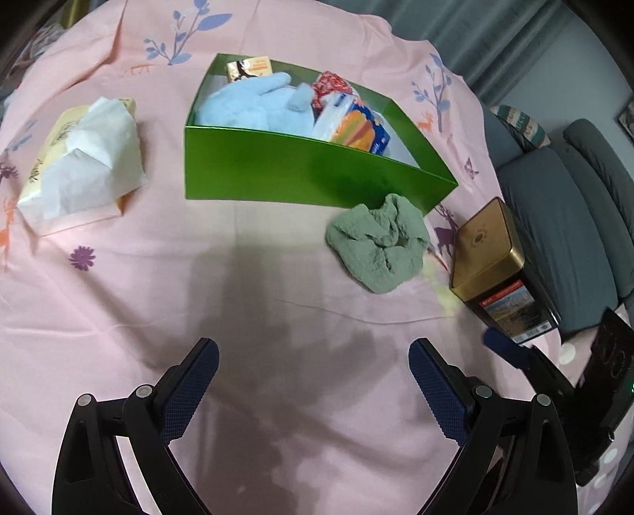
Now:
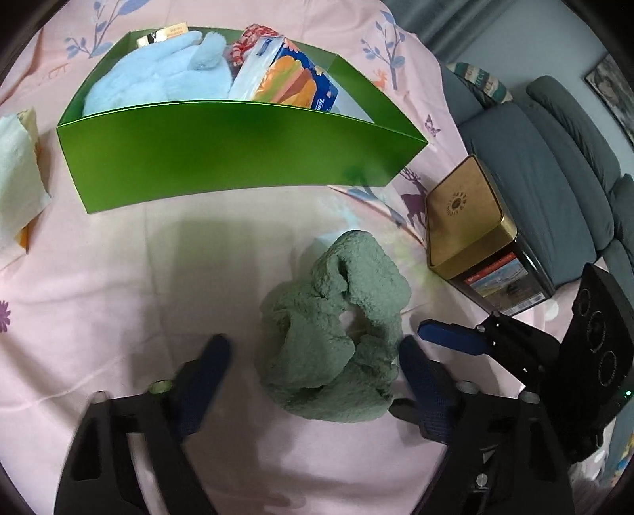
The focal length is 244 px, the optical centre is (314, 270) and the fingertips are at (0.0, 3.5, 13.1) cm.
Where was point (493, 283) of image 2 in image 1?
[503, 308]
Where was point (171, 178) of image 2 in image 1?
[260, 186]
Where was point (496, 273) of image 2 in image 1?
[506, 298]
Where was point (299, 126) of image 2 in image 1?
[360, 164]
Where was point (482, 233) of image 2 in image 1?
[495, 261]
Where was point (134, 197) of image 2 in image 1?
[228, 195]
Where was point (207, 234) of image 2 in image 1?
[283, 233]
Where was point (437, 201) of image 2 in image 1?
[464, 235]
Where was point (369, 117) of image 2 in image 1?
[415, 160]
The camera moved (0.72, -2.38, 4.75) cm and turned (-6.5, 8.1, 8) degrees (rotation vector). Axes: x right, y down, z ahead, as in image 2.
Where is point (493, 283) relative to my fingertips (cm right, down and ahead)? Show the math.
Same point in image 1: (503, 308)
Lens distortion: too large to triangulate
Depth by eye ~ 19.1 cm
Right of the camera ~ 17.3 cm
Down from the camera ~ 1.2 cm
From the fingertips = (right, down, depth) - fingertips = (17.3, 1.2, 19.1) - (0.0, 3.5, 13.1) = (17.3, -2.3, 6.0) cm
Would closing now pinch that exact spot? no
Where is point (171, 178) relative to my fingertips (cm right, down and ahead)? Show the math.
Same point in image 1: (260, 186)
Lens distortion: too large to triangulate
Depth by eye ~ 11.9 cm
Right of the camera ~ -8.5 cm
Down from the camera ~ -5.4 cm
From the fingertips = (right, down, depth) - fingertips = (-8.5, -5.4, 11.9) - (0.0, 3.5, 13.1) = (-8.5, -8.9, -1.2) cm
Would closing now pinch that exact spot? no
